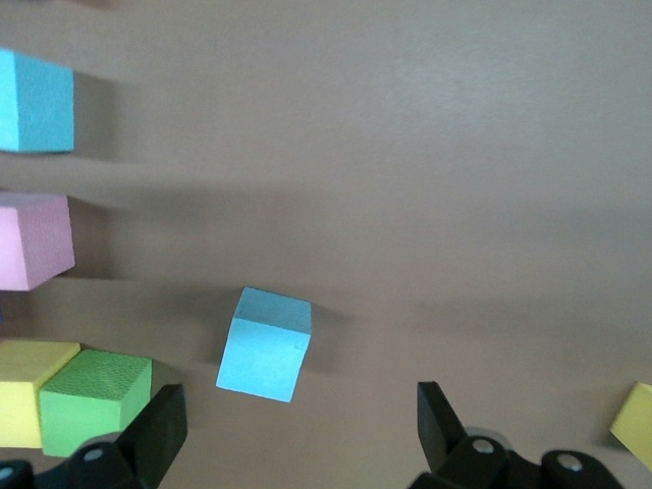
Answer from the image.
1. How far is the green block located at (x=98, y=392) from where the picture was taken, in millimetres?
approximately 305 millimetres
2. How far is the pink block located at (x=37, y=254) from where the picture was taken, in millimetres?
approximately 280 millimetres
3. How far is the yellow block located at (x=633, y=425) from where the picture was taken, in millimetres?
approximately 373 millimetres
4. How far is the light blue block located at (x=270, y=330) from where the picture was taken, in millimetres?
approximately 293 millimetres
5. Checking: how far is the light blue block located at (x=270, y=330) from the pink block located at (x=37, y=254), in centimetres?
approximately 17.6 centimetres
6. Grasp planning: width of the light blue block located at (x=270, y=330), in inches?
approximately 2.3 inches
